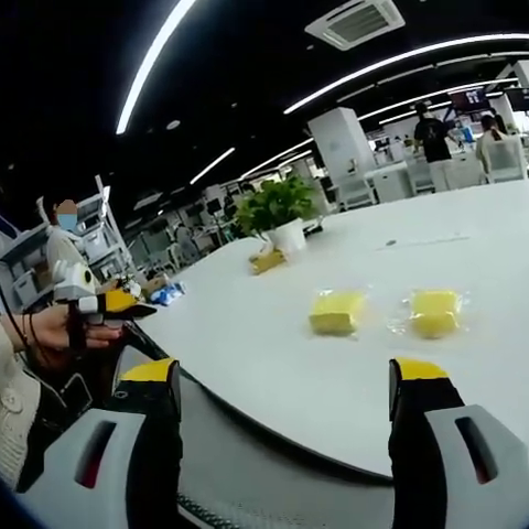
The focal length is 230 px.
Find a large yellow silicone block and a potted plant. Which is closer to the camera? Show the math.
Large yellow silicone block: at (334, 314), depth: about 39.8 cm
Potted plant: at (273, 212), depth: about 85.8 cm
Compare the depths: 39.8 < 85.8
Closer to the camera: large yellow silicone block
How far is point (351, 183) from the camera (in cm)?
354.8
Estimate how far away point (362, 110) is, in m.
5.329
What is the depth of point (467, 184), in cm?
217.7
